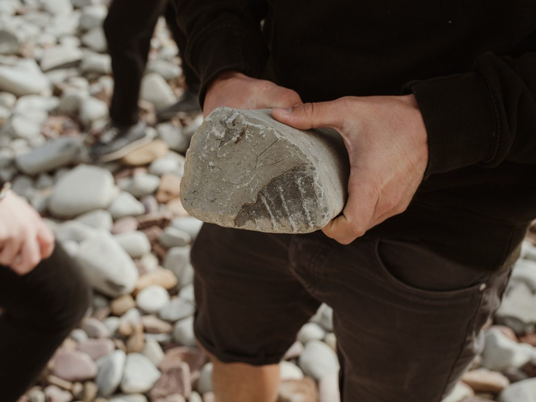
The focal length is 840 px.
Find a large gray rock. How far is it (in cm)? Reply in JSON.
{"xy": [264, 173], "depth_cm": 64.1}
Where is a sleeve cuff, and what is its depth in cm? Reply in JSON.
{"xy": [456, 121], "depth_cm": 66.7}
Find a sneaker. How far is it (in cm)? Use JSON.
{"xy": [120, 141], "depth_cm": 179.0}
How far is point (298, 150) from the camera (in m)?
0.630
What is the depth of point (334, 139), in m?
0.708
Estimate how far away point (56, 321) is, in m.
1.040
